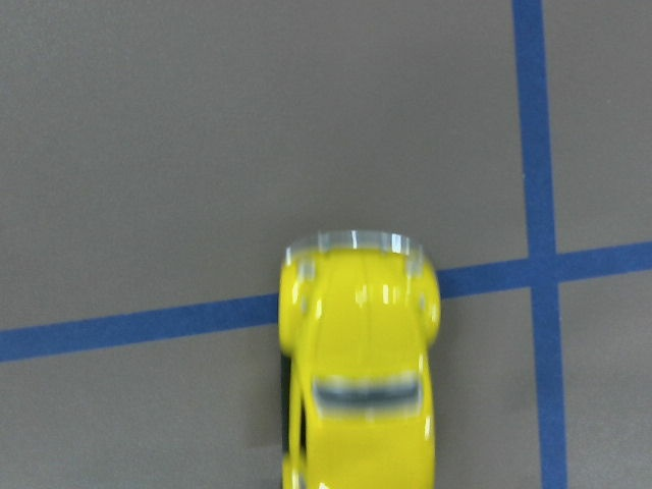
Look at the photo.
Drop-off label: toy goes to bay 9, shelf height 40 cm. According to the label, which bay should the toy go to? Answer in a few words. Bay 9
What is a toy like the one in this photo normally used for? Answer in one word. Play
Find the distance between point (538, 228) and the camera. 16.5cm or so.
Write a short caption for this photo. Yellow toy car over blue lines
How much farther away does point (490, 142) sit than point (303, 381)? That's about 3.5cm.
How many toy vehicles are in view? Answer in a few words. One toy vehicle
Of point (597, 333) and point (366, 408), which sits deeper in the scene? point (597, 333)
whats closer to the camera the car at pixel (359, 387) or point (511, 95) Pretty sure it's the car at pixel (359, 387).
